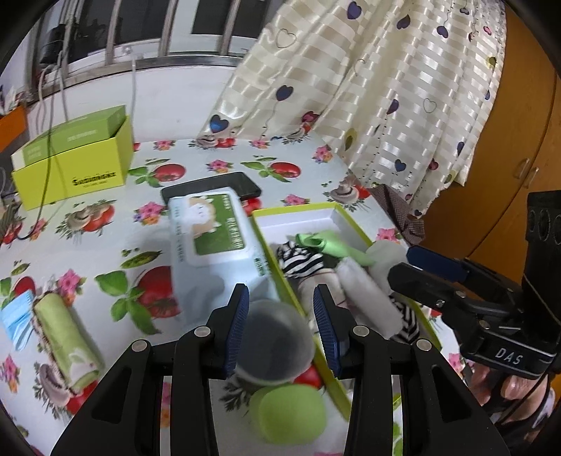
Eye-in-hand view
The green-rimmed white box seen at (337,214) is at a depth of 0.349 m.
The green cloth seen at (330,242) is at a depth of 0.228 m.
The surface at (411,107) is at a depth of 0.516 m.
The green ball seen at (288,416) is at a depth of 0.108 m.
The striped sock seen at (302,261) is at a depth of 0.221 m.
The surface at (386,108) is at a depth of 0.452 m.
